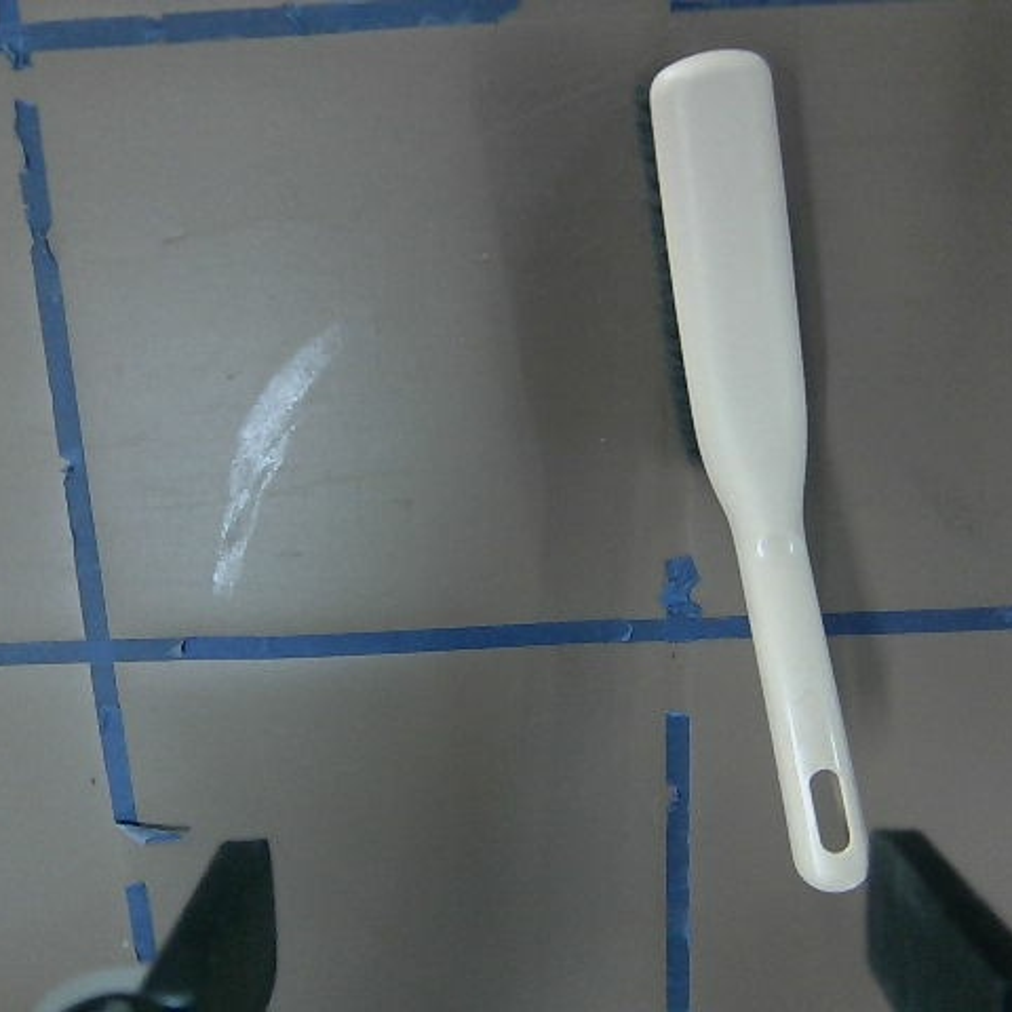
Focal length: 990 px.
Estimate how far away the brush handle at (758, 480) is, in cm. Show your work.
Actual span ≈ 28.4 cm
Edge pixels: (705, 52), (809, 881)
Span in pixels = √((809 − 705)² + (881 − 52)²) = 835 px
Distance from the camera = focal length × actual span ÷ span in pixels = 990 × 28.4 ÷ 835 = 33.7 cm
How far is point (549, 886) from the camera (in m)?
0.450
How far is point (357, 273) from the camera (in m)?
0.375
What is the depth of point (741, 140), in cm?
31.1
